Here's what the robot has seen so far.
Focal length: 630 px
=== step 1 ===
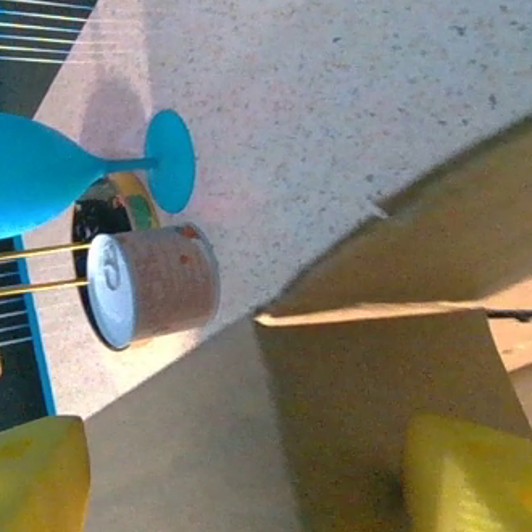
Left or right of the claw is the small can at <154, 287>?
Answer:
left
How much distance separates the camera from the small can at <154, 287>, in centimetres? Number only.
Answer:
39.4
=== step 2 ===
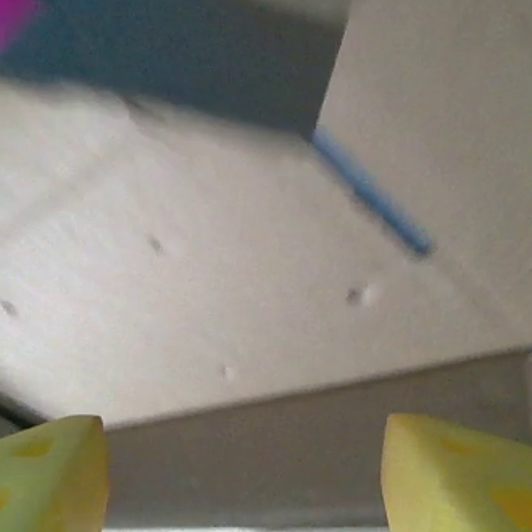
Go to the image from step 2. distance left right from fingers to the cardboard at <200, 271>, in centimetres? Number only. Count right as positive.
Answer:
-1.2
